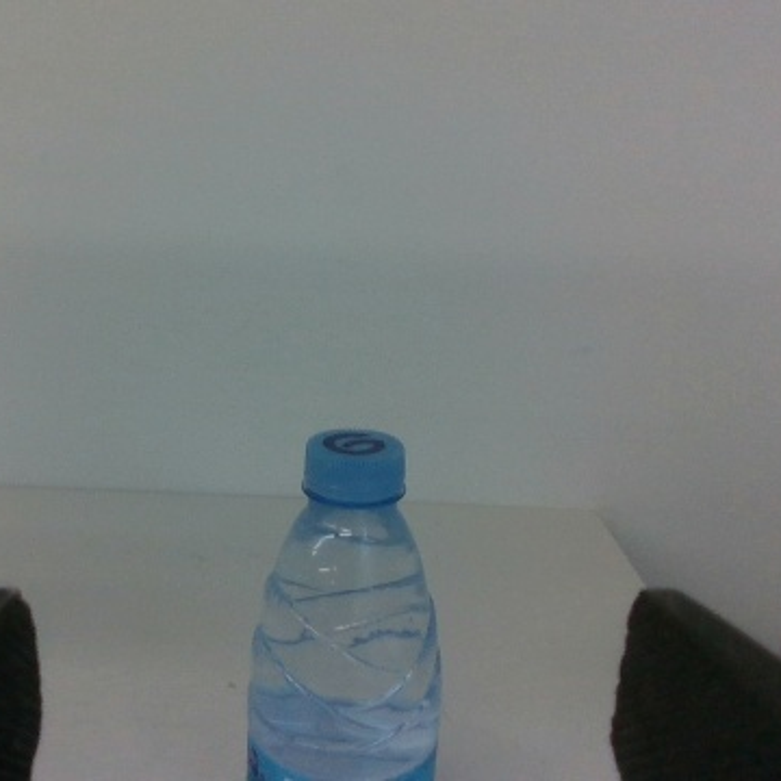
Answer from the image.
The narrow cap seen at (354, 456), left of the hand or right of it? right
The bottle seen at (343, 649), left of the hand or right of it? right
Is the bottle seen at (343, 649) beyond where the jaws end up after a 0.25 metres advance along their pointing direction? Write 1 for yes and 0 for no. 0
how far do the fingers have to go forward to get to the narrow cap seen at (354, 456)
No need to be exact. 0.17 metres
